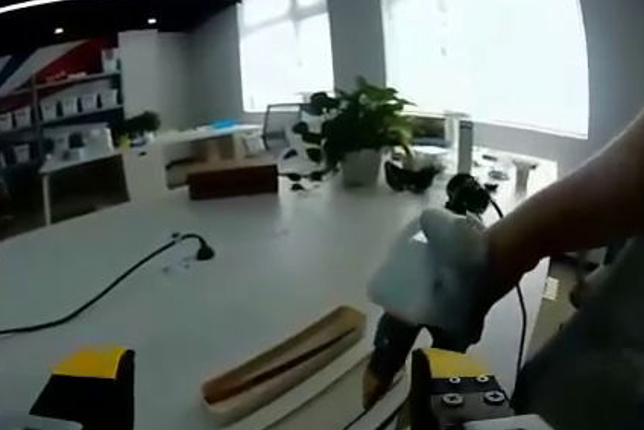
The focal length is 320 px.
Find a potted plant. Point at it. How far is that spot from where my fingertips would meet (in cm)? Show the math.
Where the fingertips would meet: at (276, 329), depth ≈ 12.4 cm
Potted plant: at (365, 122), depth ≈ 102.1 cm
Ahead = object depth - fingertip depth = 102.1 - 12.4 = 89.7 cm
Right of the fingertips ≈ 27.6 cm
Down from the fingertips ≈ -32.6 cm
Distance = √(ahead² + right² + down²) = √(89.7² + 27.6² + (-32.6)²) = 99.4 cm
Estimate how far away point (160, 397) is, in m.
0.31
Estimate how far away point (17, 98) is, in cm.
390.2
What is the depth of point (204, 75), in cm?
541.2
